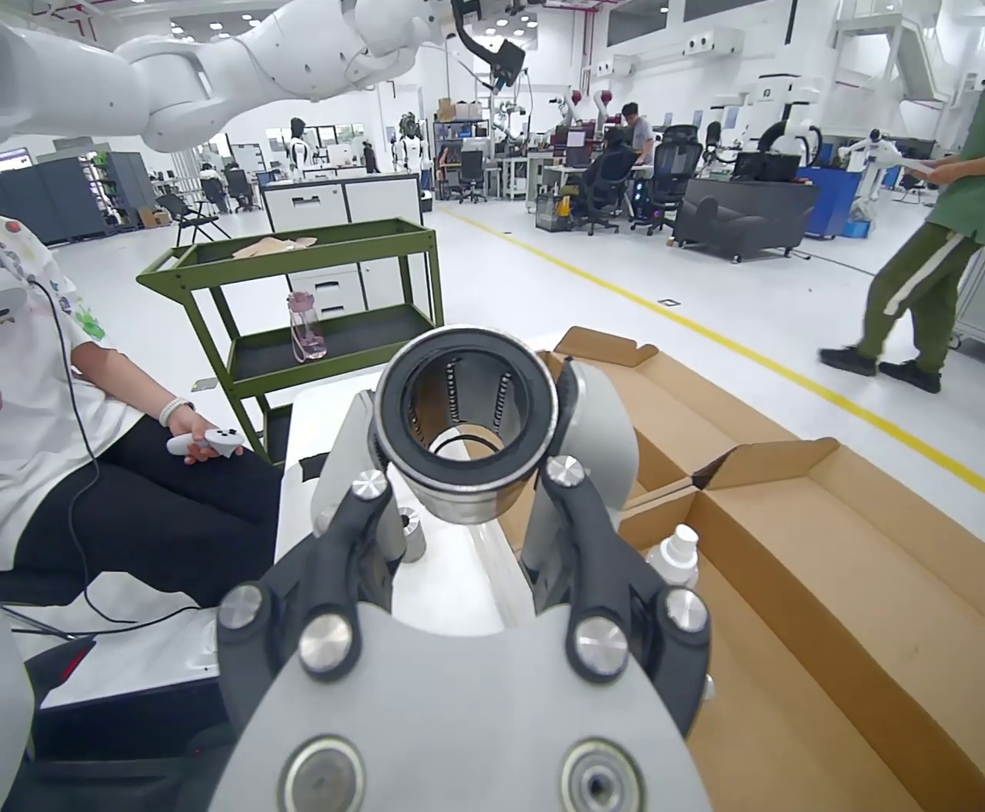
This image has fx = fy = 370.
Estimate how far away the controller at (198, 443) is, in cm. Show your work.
Physical size ~ 12.9 cm
Edges: (167, 443), (242, 443)
Apparent size = 242 - 167 = 75 px
Distance from the camera = focal length * physical size / apparent size = 370 * 12.9 / 75 = 63.6 cm
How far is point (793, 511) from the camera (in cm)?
36.6
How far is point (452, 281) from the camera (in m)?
3.041
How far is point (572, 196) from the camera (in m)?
4.256
